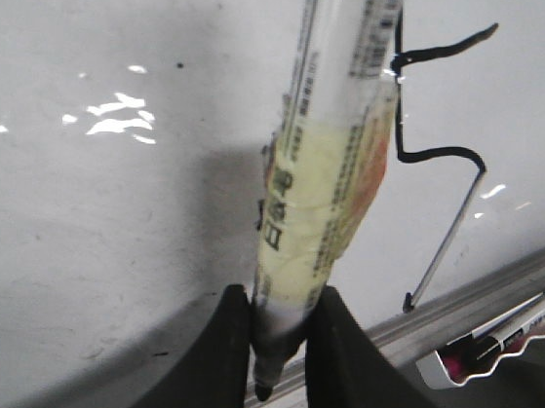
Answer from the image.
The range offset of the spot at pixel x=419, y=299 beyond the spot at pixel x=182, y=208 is 61 millimetres.
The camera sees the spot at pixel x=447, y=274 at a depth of 182 millimetres.
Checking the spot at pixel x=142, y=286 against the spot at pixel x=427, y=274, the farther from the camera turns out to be the spot at pixel x=427, y=274.
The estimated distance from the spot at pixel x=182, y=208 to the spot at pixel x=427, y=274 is 100 millimetres.
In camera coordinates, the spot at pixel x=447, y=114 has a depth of 157 millimetres.
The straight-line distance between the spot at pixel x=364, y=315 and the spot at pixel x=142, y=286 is 77 millimetres.
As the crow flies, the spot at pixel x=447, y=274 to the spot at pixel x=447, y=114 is 62 millimetres.
